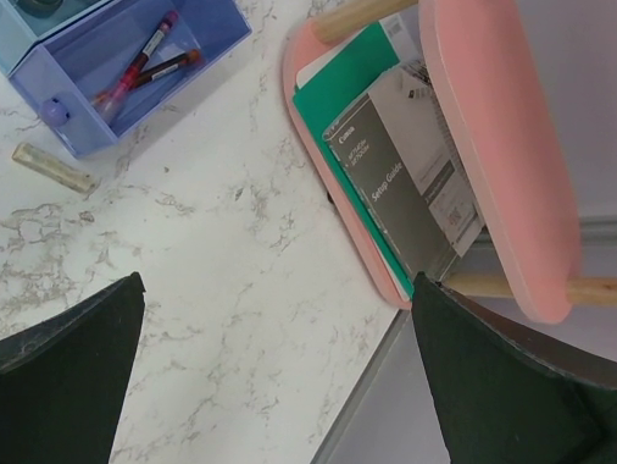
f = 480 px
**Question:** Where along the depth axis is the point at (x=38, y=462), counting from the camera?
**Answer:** roughly 8.4cm

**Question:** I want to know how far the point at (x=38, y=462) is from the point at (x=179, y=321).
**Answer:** roughly 34.3cm

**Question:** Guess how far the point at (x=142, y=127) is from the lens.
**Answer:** roughly 40.1cm

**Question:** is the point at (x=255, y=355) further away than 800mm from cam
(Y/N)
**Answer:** N

